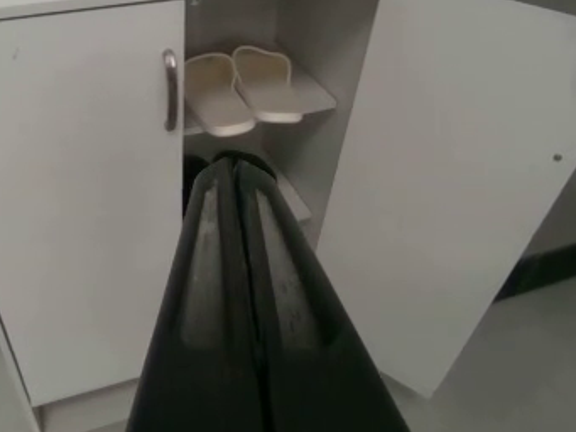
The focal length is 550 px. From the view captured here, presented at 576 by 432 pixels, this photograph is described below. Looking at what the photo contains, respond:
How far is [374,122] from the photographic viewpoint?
75.3 cm

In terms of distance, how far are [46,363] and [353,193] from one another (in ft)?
1.69

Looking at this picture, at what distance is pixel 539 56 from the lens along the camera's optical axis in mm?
610

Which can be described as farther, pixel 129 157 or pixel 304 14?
pixel 304 14

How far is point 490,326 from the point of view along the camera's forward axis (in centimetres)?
134.7

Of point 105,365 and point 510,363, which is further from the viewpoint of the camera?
point 510,363

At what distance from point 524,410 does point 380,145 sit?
775 mm

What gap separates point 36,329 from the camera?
702 millimetres

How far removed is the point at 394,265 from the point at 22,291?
21.06 inches

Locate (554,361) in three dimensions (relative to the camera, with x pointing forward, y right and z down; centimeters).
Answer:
(134.1, 57.6, 32.1)

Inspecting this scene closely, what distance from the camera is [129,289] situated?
744mm

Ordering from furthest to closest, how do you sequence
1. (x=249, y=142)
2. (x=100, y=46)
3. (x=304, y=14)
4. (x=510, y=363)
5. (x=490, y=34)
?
(x=510, y=363), (x=249, y=142), (x=304, y=14), (x=490, y=34), (x=100, y=46)

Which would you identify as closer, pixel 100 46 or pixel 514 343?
pixel 100 46

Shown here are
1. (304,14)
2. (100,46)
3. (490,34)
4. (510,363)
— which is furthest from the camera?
(510,363)

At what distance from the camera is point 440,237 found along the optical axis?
80.5 centimetres

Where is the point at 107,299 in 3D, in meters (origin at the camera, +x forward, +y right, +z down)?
(0.738, -0.250, 0.116)

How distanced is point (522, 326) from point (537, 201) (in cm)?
76.4

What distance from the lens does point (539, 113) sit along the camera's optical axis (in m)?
0.65

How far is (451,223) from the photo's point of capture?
0.78 m

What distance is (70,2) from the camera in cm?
44.8

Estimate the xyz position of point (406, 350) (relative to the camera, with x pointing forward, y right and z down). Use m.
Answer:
(0.966, 0.189, 0.222)

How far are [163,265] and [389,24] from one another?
41.4cm

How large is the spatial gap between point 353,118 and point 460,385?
0.72 m
